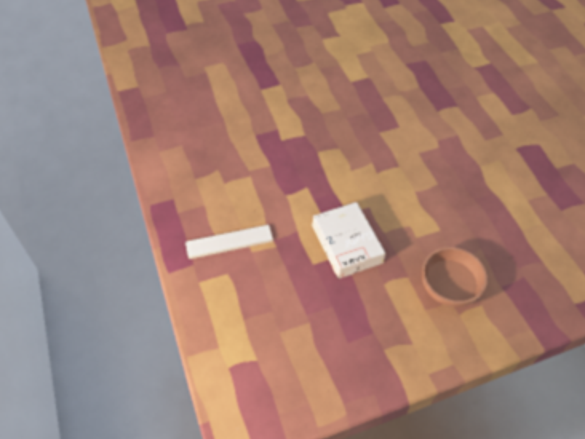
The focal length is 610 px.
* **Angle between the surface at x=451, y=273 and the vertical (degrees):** 90
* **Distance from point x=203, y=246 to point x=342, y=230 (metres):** 0.137
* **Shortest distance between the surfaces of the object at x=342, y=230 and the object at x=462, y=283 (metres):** 0.037
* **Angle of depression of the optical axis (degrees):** 55
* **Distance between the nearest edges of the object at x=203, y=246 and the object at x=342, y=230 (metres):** 0.044
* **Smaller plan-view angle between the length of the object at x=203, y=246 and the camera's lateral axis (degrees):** 14
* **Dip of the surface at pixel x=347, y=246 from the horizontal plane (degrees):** 0
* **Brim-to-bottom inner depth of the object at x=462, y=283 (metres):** 0.014
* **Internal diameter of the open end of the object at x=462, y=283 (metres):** 0.056
